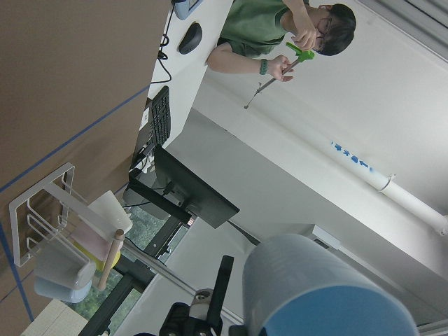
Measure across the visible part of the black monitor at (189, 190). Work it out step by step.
Real span ≈ 31.9 cm
Opposite edges: (154, 163), (226, 220)
Span in the image = √((226 − 154)² + (220 − 163)²) = 92 px
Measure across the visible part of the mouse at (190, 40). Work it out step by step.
Real span ≈ 10.1 cm
Opposite edges: (183, 54), (199, 25)
Span in the image = √((199 − 183)² + (54 − 25)²) = 33 px
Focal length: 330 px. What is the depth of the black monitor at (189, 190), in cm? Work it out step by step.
Depth = focal length × real span / span in the image = 330 × 31.9 / 92 = 114.4 cm
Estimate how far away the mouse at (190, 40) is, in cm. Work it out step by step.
Depth = focal length × real span / span in the image = 330 × 10.1 / 33 = 101.0 cm
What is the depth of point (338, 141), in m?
2.816
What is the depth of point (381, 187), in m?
2.465
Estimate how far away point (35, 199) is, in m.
0.587
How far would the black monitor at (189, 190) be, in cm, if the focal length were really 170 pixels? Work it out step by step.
Depth = focal length × real span / span in the image = 170 × 31.9 / 92 = 58.9 cm
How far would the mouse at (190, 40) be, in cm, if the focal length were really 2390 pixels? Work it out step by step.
Depth = focal length × real span / span in the image = 2390 × 10.1 / 33 = 731.5 cm
